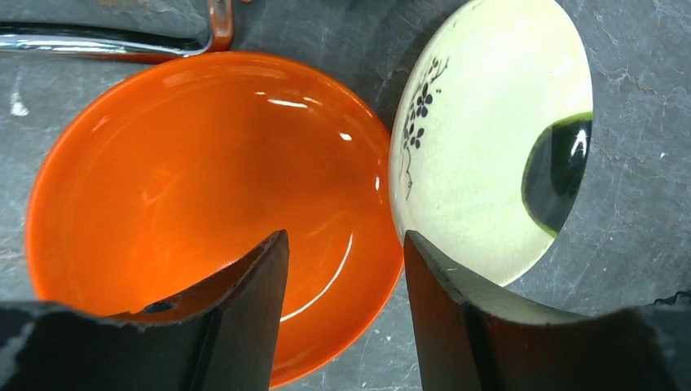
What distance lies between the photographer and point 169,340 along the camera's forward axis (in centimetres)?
5.0

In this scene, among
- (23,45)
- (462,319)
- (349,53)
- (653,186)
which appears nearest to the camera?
(462,319)

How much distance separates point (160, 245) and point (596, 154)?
268mm

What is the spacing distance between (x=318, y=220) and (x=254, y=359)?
0.080m

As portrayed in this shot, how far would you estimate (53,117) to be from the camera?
0.127 meters

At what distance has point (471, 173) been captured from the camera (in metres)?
0.191

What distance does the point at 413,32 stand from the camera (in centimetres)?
16.8

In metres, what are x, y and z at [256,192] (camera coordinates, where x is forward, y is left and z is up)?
(0.154, 0.041, 0.002)

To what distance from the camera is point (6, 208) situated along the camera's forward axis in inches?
5.07

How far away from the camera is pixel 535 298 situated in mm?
253

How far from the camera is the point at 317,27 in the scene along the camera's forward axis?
0.151 m

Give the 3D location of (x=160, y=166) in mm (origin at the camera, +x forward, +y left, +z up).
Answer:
(135, 74, 12)

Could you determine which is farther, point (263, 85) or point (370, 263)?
point (370, 263)

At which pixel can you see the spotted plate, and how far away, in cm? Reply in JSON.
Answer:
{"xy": [489, 138], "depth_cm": 18.9}

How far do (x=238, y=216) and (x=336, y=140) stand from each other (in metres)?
0.054

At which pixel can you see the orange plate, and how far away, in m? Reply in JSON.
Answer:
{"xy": [195, 187], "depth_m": 0.144}

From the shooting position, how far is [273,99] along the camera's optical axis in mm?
142

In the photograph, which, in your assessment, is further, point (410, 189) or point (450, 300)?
point (410, 189)

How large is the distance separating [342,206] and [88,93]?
109 millimetres
